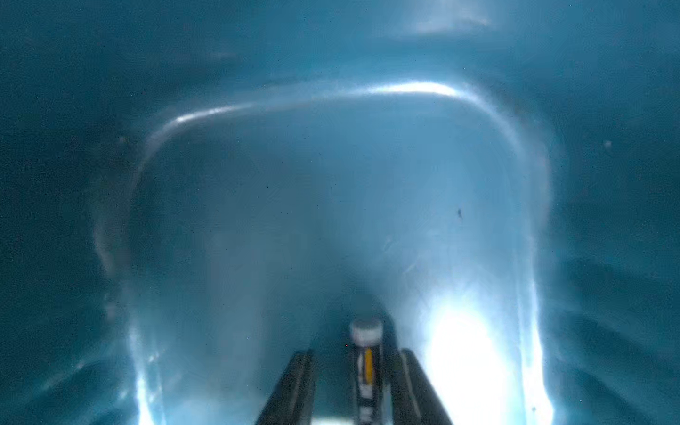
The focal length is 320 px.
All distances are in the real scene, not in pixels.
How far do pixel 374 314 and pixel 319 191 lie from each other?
40mm

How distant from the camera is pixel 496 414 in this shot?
0.104m

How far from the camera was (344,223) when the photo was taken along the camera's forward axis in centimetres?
10.0

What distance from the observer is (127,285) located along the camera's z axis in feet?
0.354

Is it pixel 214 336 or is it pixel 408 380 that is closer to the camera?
pixel 408 380

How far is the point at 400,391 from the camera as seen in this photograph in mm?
86

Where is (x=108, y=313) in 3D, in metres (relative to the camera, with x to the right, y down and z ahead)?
(-0.072, 0.029, 0.107)

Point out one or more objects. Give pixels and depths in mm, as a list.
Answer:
- single battery (367,372): 98 mm

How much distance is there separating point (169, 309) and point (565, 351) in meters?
0.126

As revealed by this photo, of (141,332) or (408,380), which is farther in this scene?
(141,332)

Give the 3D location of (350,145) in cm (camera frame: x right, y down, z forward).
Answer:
(0.3, -2.0, 9.7)

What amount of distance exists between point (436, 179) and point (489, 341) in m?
0.052

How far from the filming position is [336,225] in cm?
10.0

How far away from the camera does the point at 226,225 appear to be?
0.103 metres

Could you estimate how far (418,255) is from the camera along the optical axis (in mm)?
99

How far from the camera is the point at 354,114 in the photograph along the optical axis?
0.096 metres

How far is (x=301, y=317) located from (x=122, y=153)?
2.93 inches
